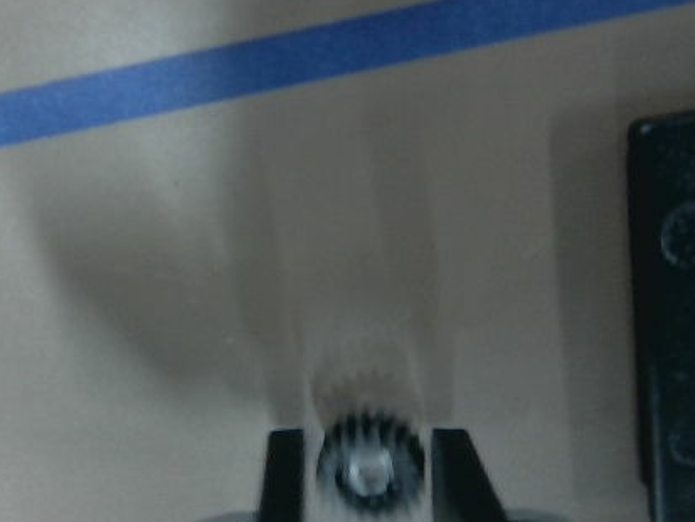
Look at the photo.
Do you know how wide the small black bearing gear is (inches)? Close to 0.8 inches.
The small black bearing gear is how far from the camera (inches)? Approximately 6.0 inches.
